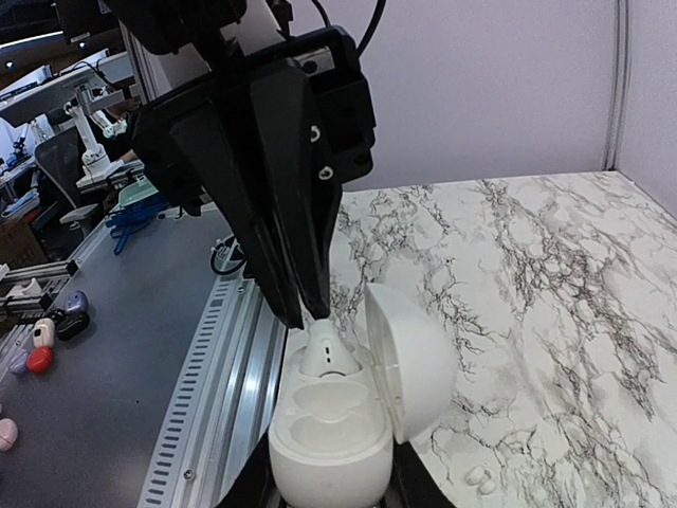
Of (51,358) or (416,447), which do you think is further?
(51,358)

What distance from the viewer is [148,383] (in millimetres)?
395

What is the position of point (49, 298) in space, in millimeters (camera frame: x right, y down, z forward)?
(-548, 92, 564)

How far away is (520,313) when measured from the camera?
0.392m

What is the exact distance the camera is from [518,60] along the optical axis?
598 millimetres

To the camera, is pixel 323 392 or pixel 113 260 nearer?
pixel 323 392

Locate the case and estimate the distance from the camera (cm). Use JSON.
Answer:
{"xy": [336, 436], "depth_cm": 6.5}

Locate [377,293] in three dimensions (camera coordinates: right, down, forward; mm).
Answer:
(13, 11, 99)

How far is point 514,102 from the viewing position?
649 mm

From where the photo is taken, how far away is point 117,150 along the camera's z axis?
117.1cm

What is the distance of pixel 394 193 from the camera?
2.255ft

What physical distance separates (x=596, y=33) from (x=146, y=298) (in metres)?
1.025

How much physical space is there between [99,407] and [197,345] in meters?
0.157

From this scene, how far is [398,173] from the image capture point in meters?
0.752

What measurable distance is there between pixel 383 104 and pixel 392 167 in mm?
138

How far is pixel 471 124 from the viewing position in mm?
683

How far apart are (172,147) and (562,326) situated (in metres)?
0.426
